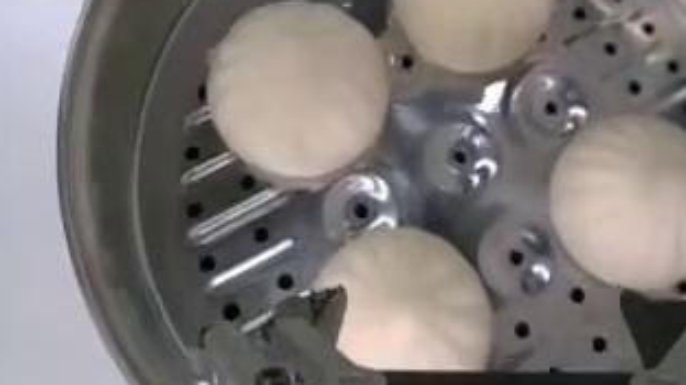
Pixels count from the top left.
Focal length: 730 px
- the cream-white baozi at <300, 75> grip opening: 0.075 m
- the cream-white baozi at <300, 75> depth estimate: 0.292 m
